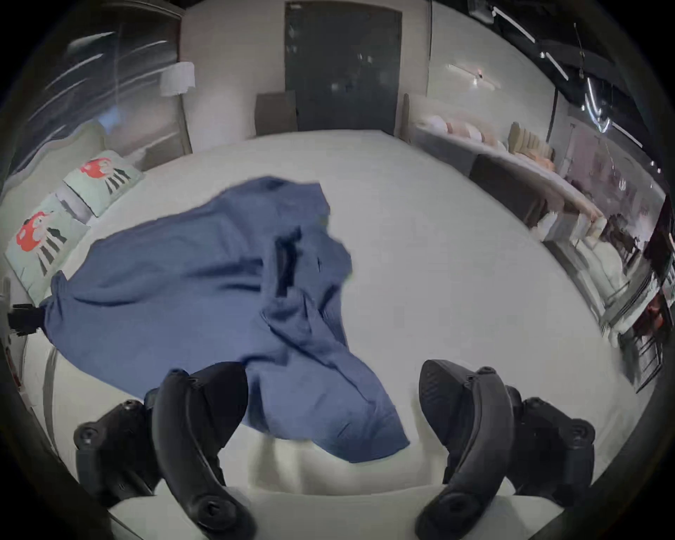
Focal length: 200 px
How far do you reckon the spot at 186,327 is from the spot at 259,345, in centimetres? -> 7.7 centimeters
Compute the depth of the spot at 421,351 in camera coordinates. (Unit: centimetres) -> 15.0 centimeters
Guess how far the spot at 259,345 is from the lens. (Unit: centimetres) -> 17.1 centimeters
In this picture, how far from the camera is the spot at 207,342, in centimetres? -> 14.6 centimeters
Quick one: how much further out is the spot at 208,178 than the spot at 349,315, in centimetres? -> 27.5 centimeters
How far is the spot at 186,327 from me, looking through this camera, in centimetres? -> 15.3 centimeters
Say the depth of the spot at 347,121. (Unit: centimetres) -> 215.0 centimeters
